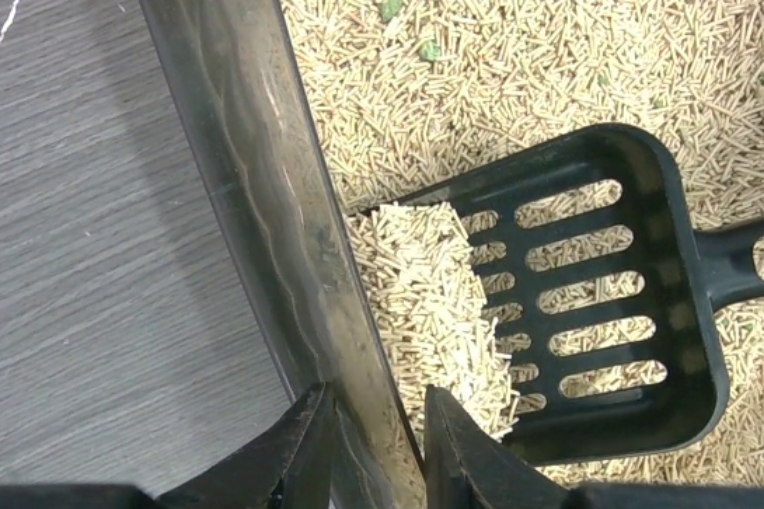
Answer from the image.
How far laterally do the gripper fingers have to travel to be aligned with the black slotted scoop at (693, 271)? 3.6 inches right
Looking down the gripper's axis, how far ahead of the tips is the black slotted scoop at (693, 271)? About 1.3 inches
